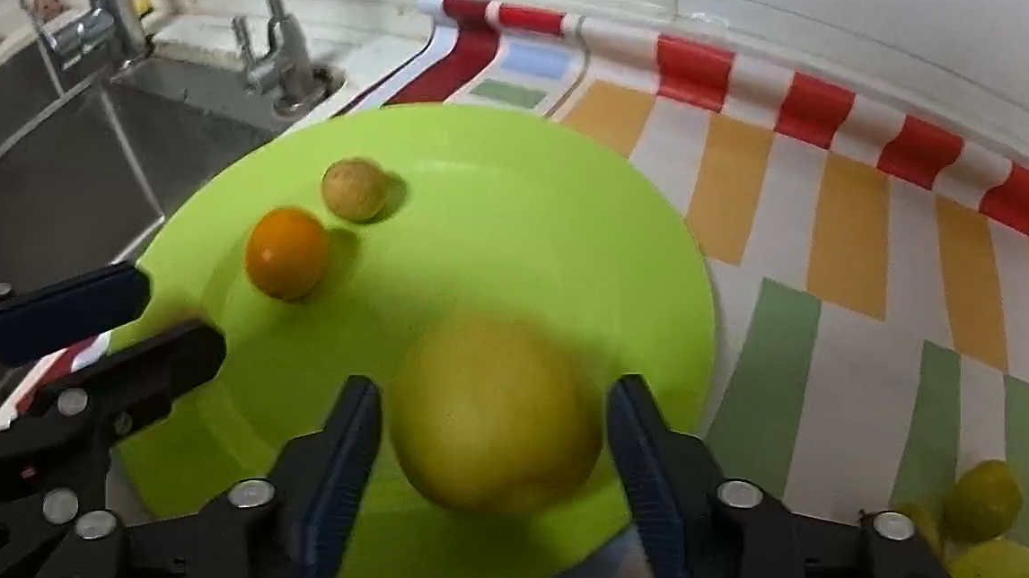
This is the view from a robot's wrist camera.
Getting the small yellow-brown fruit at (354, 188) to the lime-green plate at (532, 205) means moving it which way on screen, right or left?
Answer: right
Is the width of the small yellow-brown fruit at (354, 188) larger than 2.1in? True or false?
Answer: false
